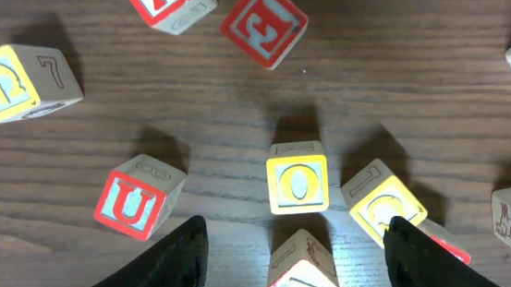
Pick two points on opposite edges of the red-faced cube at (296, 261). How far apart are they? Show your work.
Physical size ≈ 3.7 cm
Edge pixels: (270, 261), (333, 261)
Size in the image = 333 − 270 = 63 px
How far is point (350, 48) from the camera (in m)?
0.165
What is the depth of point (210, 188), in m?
0.180
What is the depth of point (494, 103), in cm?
17.0
